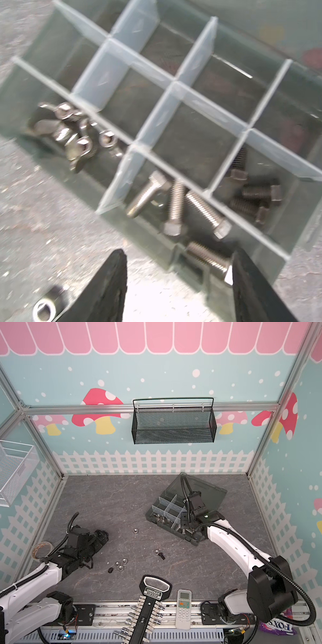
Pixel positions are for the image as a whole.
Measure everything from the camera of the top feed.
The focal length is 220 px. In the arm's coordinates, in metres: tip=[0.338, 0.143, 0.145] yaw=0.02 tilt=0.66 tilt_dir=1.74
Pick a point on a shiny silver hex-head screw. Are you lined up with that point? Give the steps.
Shiny silver hex-head screw: at (206, 255)
Spot straight below the gripper: (191, 219)
Gap right in the picture ≈ 0.013 m
Gap up in the picture ≈ -0.029 m
Picture right, in the arm's axes = (cos(yaw), sin(yaw)) = (cos(0.02), sin(0.02)) = (1.000, 0.020)
Picture up, in the arm's axes = (-sin(yaw), cos(yaw)) = (-0.020, 1.000)
Move = gap right · picture right + gap up · picture up = 0.013 · (1.000, 0.020) + (-0.029) · (-0.020, 1.000) = (0.014, -0.029) m
New position = tip + move = (0.338, 0.143) + (0.014, -0.029) = (0.352, 0.114) m
Length of the move = √(0.014² + (-0.029)²) = 0.032 m
Lined up (within 0.02 m)? 0.032 ≥ 0.02, so no
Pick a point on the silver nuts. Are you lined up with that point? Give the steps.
Silver nuts: at (70, 134)
Spot straight below the gripper: (191, 219)
Gap right in the picture ≈ -0.128 m
Gap up in the picture ≈ 0.084 m
Picture right, in the arm's axes = (cos(yaw), sin(yaw)) = (cos(0.02), sin(0.02)) = (1.000, 0.020)
Picture up, in the arm's axes = (-sin(yaw), cos(yaw)) = (-0.020, 1.000)
Move = gap right · picture right + gap up · picture up = -0.128 · (1.000, 0.020) + 0.084 · (-0.020, 1.000) = (-0.130, 0.081) m
New position = tip + move = (0.338, 0.143) + (-0.130, 0.081) = (0.208, 0.224) m
Length of the move = √((-0.130)² + 0.081²) = 0.153 m
Lined up (within 0.02 m)? 0.153 ≥ 0.02, so no
